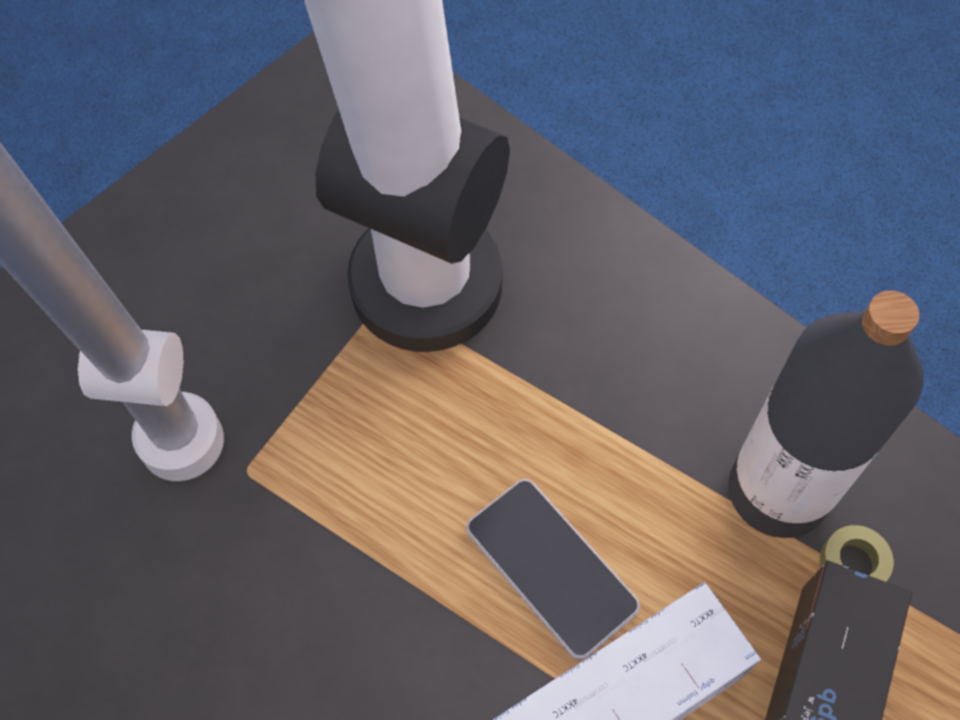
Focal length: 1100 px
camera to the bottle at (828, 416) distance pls 73.2 centimetres from the camera.
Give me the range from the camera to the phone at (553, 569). I'd say 91.8 centimetres.
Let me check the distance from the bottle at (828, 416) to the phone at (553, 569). approx 28.7 centimetres
